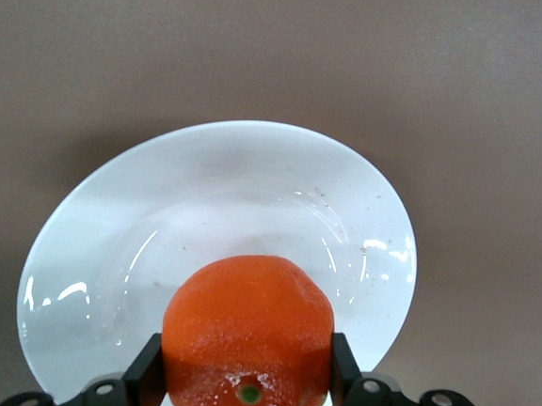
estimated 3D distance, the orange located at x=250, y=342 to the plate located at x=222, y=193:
97 millimeters.
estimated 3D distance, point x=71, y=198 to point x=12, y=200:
50 millimeters.
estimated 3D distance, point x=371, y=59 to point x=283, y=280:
136 millimeters.
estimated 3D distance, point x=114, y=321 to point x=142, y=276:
33 millimeters.
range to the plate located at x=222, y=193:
203 millimeters.
